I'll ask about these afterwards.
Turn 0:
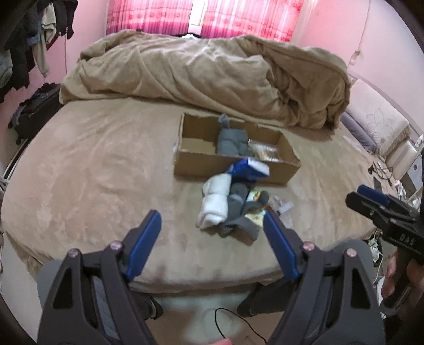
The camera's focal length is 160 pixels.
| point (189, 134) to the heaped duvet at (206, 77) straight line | 8.8 inches |
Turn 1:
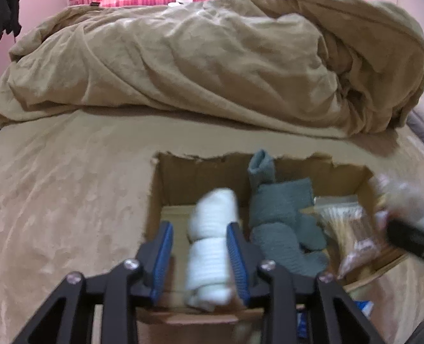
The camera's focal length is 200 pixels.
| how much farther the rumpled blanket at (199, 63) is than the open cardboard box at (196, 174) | 4.0 inches |
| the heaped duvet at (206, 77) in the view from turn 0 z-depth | 17.6 inches |
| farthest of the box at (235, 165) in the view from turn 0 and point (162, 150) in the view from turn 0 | point (162, 150) in the view from turn 0 |
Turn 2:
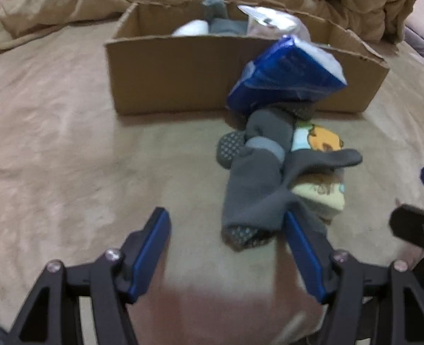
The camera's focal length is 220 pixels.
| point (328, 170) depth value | 5.1 inches |
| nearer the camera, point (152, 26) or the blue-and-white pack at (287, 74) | the blue-and-white pack at (287, 74) |
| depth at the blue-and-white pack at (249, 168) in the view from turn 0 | 10.1 inches |
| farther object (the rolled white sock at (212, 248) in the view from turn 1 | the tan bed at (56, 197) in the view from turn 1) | the tan bed |
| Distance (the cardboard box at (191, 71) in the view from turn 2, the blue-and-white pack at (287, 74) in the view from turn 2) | 2.5 inches |
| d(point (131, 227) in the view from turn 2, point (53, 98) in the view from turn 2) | 6.9 inches |
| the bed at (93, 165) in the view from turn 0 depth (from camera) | 10.9 inches |
